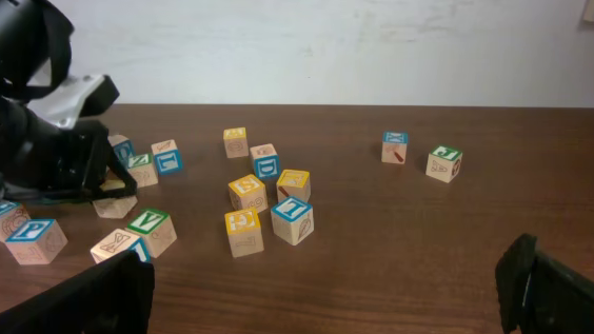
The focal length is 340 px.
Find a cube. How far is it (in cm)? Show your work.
Pixel: (293, 211)
Edges: (277, 235), (308, 203)
Size in the image = sqrt((308 - 277)^2 + (235 - 203)^2) = 45 px
Actual size: about 4.4 cm
Depth = focal length * actual size / size in the image = 340 * 4.4 / 45 = 33.2 cm
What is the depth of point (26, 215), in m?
0.365
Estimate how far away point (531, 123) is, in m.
0.536
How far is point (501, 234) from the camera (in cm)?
33.4
